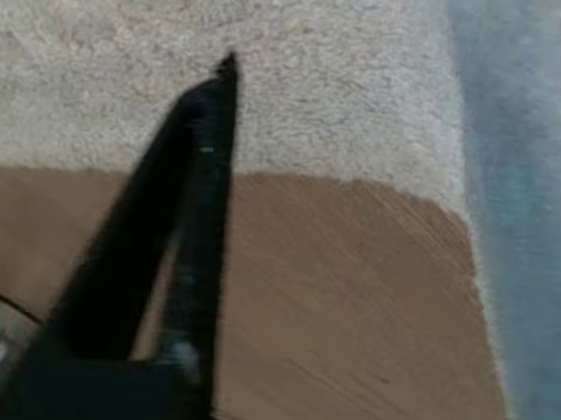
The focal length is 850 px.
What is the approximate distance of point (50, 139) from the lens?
1.377 ft

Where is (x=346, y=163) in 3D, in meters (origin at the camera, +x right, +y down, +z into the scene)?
(0.025, -0.017, 0.308)

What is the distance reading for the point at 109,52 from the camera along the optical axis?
12.08 inches

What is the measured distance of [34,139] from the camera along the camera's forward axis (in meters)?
0.428

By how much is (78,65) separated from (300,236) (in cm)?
16.1

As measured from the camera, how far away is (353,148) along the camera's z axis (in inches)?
11.67

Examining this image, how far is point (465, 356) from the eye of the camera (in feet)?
1.686

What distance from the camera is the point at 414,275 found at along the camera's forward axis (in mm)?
427

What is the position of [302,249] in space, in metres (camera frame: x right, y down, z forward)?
(0.013, 0.020, 0.457)

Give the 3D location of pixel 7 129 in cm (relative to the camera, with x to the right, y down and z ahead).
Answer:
(-13.7, -4.1, 42.9)

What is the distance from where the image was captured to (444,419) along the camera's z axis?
0.662 metres

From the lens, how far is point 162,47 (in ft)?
0.948

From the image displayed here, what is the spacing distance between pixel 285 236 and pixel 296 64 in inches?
7.91

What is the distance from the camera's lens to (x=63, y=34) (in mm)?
309
